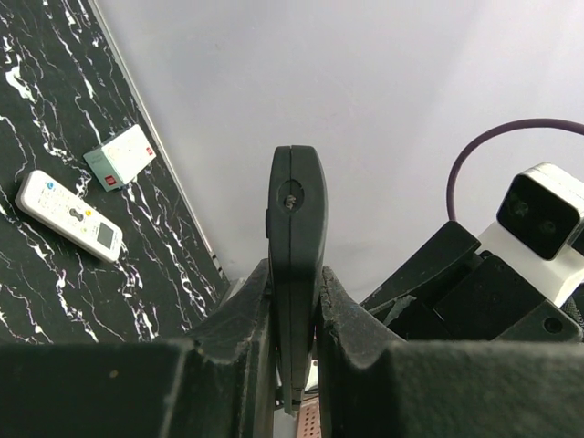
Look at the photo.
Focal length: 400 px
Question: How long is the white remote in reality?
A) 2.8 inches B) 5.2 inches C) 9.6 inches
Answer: B

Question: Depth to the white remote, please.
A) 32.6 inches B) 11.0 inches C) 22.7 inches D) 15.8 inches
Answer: D

